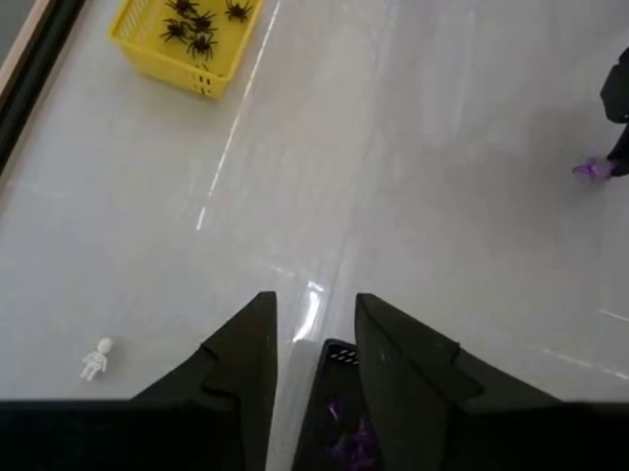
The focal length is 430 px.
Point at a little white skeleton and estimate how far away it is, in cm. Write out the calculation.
Position in the image: (94, 360)
Opposite edges: (89, 380), (102, 338)
Apparent span = sqrt((102 - 89)**2 + (380 - 338)**2) = 44 px
Physical span ~ 3.5 cm
Distance = focal length * physical span / apparent span = 430 * 3.5 / 44 = 34.2 cm
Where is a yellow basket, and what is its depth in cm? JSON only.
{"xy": [162, 60], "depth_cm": 37.6}
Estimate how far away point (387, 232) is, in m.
0.428
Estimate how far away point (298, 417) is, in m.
0.374
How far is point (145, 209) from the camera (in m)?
0.393
